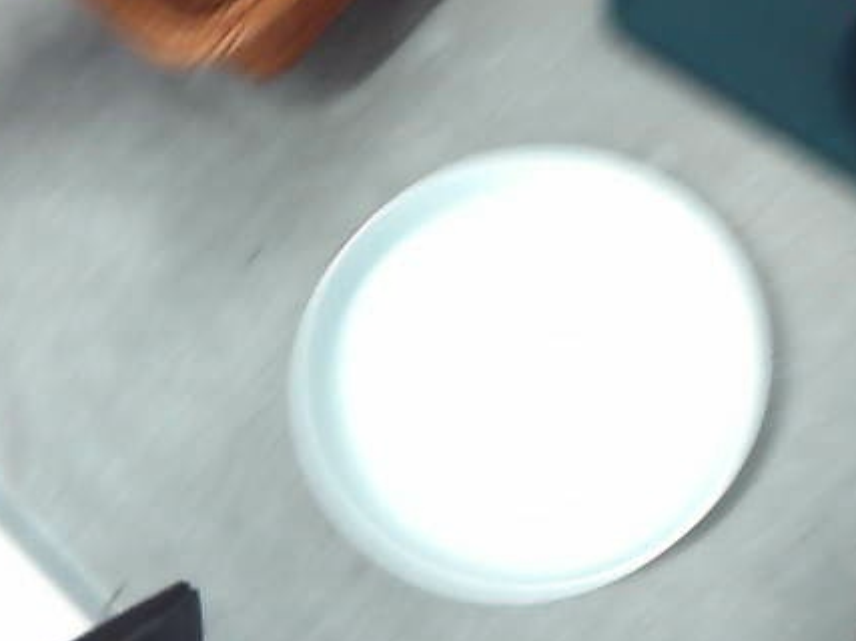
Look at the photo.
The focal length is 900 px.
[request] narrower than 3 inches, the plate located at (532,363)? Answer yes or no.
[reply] no
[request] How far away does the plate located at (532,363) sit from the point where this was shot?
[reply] 14.5 inches
